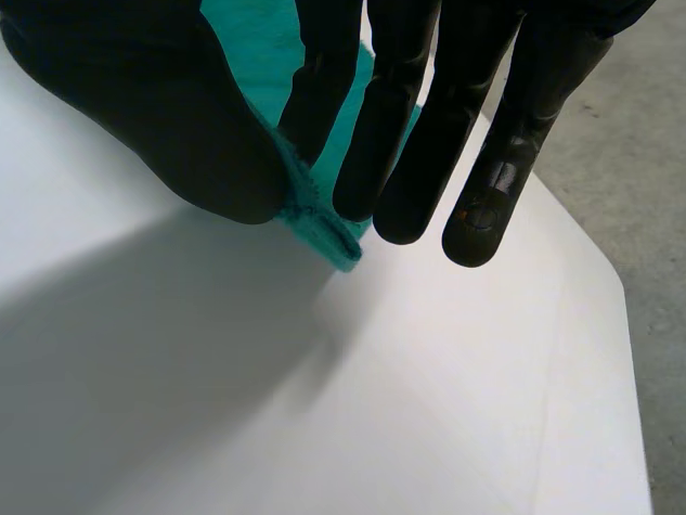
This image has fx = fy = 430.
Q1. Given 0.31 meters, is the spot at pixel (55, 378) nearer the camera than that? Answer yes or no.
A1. Yes

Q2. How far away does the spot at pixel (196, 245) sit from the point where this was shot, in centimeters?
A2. 18.8 centimeters.

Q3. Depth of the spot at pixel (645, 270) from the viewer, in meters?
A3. 0.646 meters.

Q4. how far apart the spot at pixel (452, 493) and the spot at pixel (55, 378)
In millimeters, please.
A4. Approximately 177 millimeters.

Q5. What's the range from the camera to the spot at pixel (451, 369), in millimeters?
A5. That's 254 millimeters.

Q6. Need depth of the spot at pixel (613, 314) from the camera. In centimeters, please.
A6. Roughly 52.9 centimeters.

